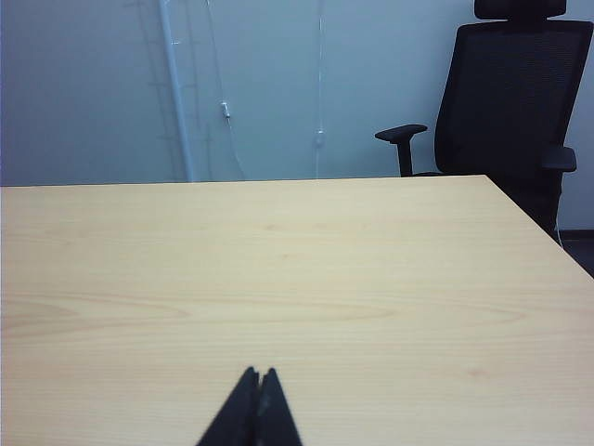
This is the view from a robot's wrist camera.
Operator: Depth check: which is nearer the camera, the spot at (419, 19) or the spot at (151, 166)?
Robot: The spot at (419, 19)
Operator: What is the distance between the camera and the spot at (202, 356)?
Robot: 0.34 metres
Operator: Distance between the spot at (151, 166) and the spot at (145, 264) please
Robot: 1.57 metres
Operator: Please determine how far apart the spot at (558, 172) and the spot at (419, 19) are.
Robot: 0.81 metres
